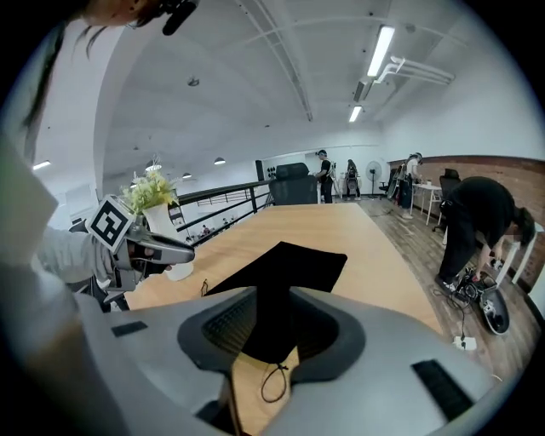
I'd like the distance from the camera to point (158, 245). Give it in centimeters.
17.6cm
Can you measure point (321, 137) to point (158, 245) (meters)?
6.037m
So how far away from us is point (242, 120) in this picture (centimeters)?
392.4cm
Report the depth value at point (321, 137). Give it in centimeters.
452.2cm
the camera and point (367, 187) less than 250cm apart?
No
